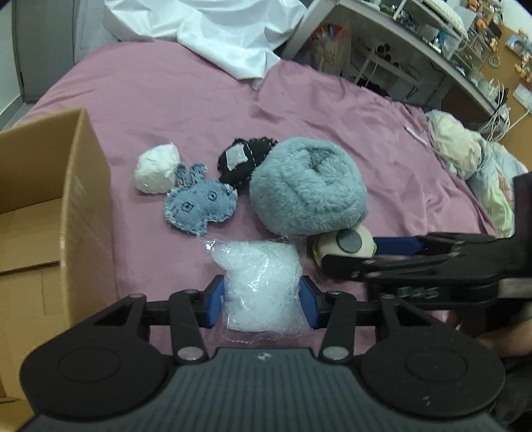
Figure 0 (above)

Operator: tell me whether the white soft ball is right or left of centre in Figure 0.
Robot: Left.
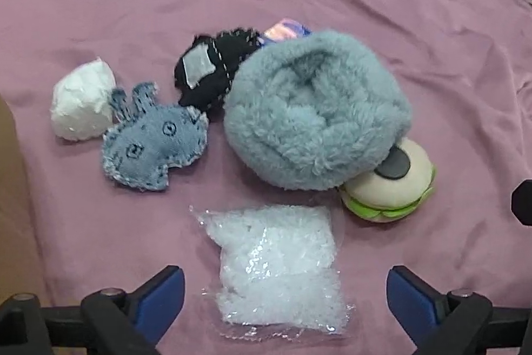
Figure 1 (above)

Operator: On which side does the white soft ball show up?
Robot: Left.
